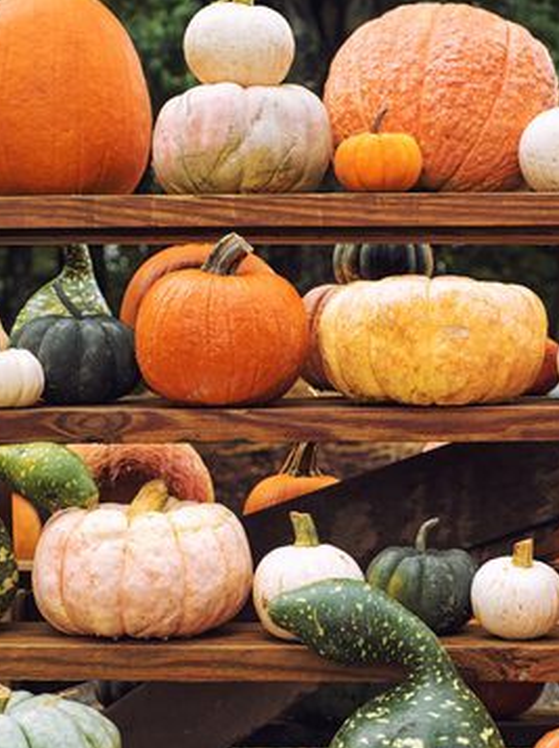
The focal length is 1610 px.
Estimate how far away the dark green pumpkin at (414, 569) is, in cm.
356.8
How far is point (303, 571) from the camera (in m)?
3.57
